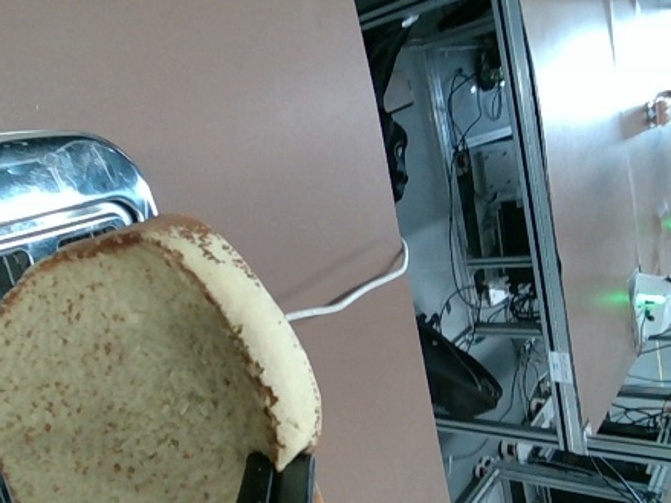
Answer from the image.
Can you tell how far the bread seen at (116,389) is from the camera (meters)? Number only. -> 0.172
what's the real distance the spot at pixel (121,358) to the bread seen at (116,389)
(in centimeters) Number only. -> 1.0
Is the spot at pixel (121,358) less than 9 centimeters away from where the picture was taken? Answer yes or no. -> No.
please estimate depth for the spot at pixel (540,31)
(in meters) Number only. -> 1.379
